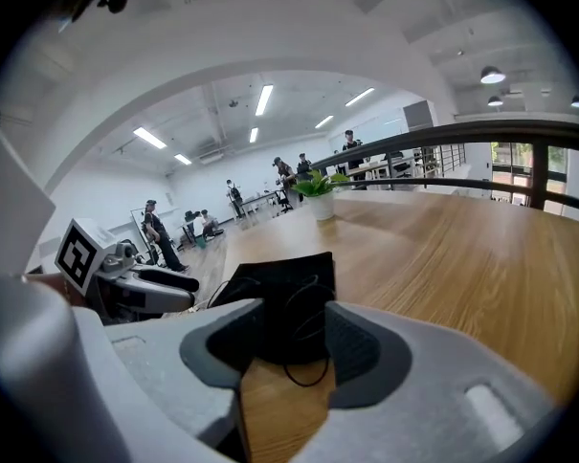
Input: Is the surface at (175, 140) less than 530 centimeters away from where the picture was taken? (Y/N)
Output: Y
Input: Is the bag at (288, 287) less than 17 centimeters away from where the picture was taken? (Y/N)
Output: N
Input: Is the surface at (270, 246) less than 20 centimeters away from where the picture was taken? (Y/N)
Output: N
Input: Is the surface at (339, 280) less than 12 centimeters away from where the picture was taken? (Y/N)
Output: N
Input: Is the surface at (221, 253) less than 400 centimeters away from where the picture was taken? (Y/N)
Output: Y
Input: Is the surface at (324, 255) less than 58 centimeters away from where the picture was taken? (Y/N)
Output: Y
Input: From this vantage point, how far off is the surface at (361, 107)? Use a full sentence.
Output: The distance from the camera to the surface at (361, 107) is 389.8 centimeters.
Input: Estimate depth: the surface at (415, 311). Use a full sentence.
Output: The distance between the camera and the surface at (415, 311) comes out to 13.5 centimeters.
